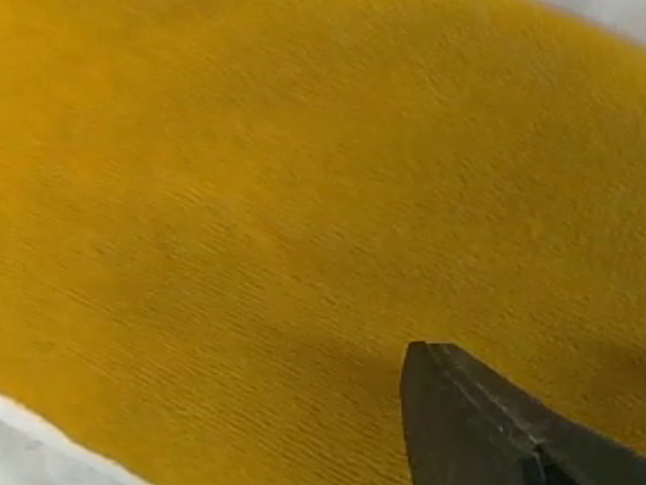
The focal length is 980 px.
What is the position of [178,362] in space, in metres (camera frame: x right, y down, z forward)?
(-0.032, 0.026, 0.211)

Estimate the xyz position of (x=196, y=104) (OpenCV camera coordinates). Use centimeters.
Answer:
(-2.7, -2.9, 20.1)

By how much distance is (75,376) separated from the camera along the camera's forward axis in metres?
0.225

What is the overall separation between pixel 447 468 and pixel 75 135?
12.4 cm

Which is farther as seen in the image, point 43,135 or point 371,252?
point 43,135

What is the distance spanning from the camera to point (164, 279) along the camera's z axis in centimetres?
20.9

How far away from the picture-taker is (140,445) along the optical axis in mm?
222

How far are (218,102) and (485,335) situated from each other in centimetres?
7.1

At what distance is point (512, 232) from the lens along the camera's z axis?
18.0 centimetres

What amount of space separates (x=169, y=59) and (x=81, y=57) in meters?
0.023

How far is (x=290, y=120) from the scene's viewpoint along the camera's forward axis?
194 mm

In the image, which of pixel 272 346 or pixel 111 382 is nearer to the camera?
pixel 272 346

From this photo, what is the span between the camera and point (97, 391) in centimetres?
22.3

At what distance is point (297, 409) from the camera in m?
0.201

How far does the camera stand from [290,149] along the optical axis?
0.639 feet

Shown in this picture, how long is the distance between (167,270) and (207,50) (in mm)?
48

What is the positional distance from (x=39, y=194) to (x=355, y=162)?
0.077 meters

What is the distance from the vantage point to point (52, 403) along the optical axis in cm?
23.0

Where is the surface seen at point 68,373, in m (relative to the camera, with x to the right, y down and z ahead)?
(-0.061, 0.031, 0.225)

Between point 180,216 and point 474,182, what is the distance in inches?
2.47
